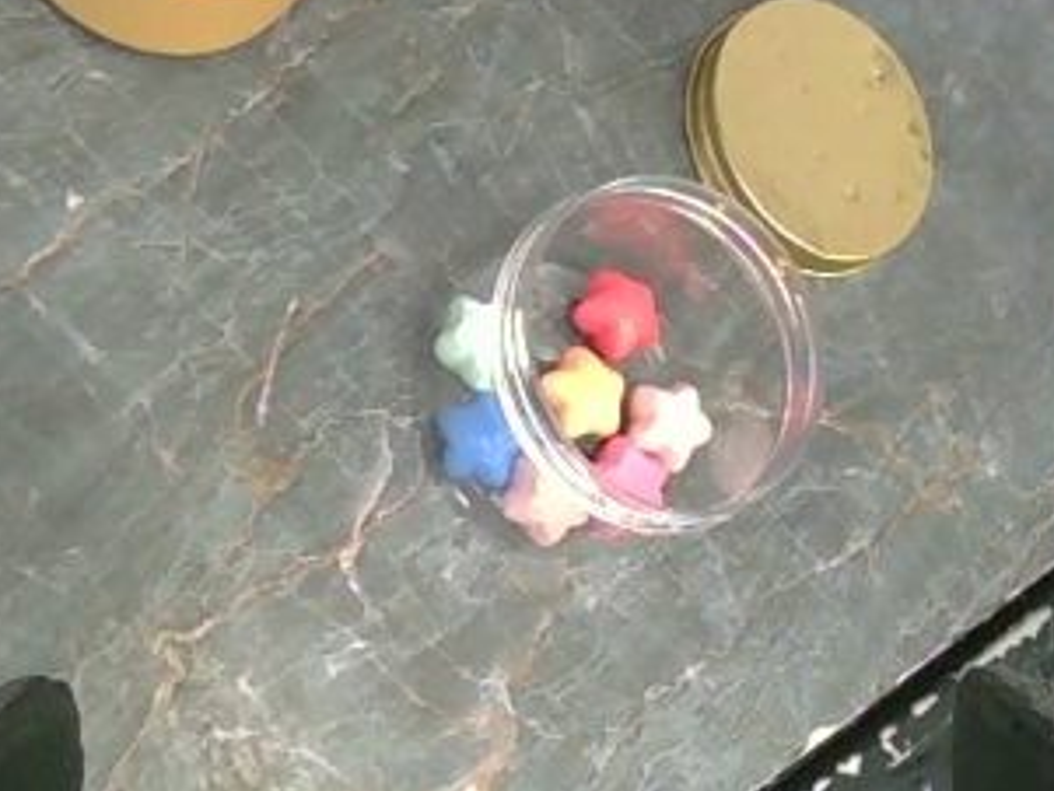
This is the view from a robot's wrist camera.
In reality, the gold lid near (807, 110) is 0.083 meters wide.
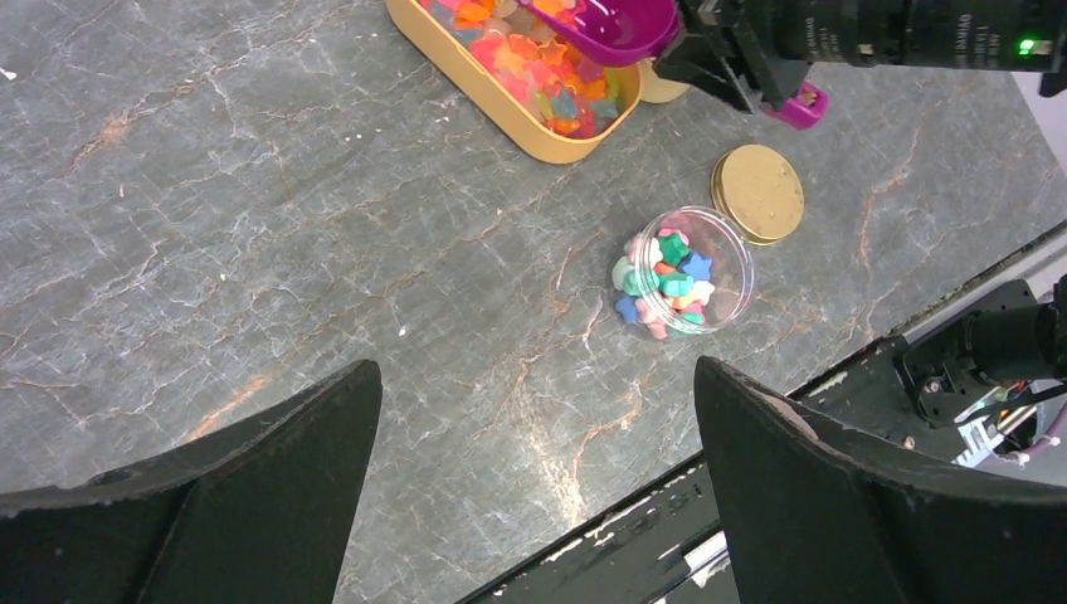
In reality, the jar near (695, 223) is 0.083 meters wide.
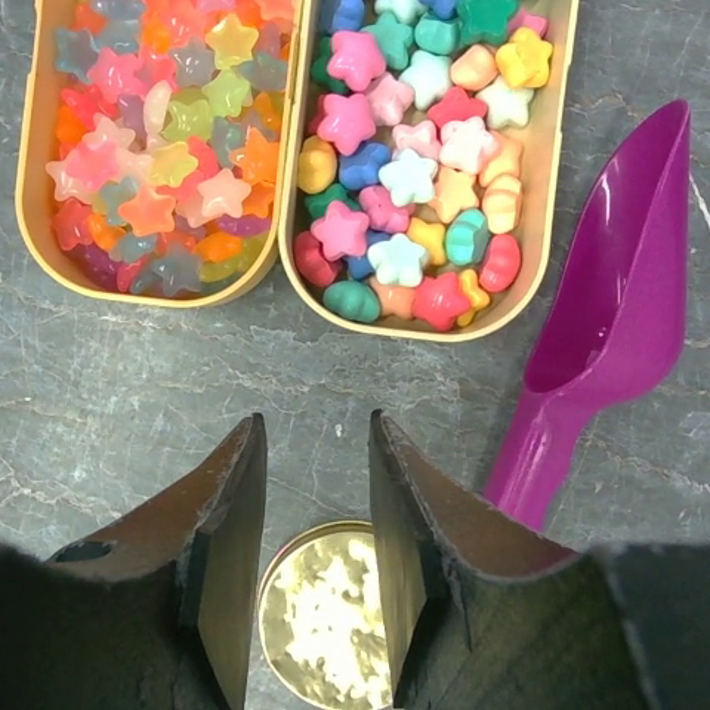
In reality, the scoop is 0.055 meters wide.
